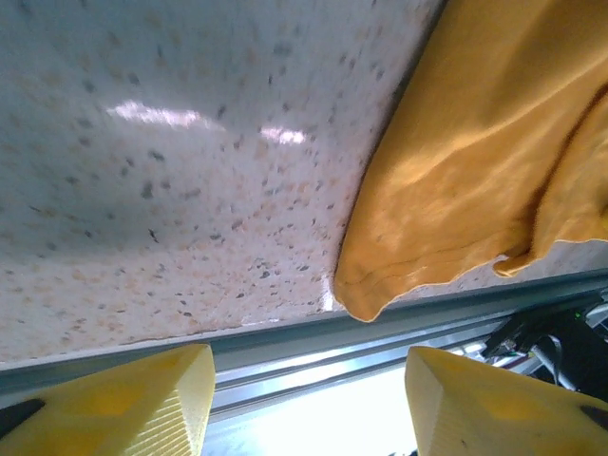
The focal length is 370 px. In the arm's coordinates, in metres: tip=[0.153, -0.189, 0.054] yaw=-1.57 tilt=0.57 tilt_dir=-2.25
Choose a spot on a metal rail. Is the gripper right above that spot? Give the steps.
Metal rail: pixel (285, 342)
Spot straight below the gripper: (247, 240)
Offset right in the picture ≈ 0.011 m
Offset up in the picture ≈ -0.093 m
Picture right, in the arm's axes = (cos(yaw), sin(yaw)) = (cos(-1.57), sin(-1.57)) = (0.001, -1.000)
Picture up, in the arm's axes = (-sin(yaw), cos(yaw)) = (1.000, 0.001)
Move = offset right × picture right + offset up × picture up = 0.011 × (0.001, -1.000) + (-0.093) × (1.000, 0.001) = (-0.093, -0.011) m
New position = tip + move = (0.153, -0.189) + (-0.093, -0.011) = (0.060, -0.200) m
Length of the move = √((-0.093)² + (-0.011)²) = 0.094 m
Lined up (within 0.02 m)? 0.094 ≥ 0.02, so no
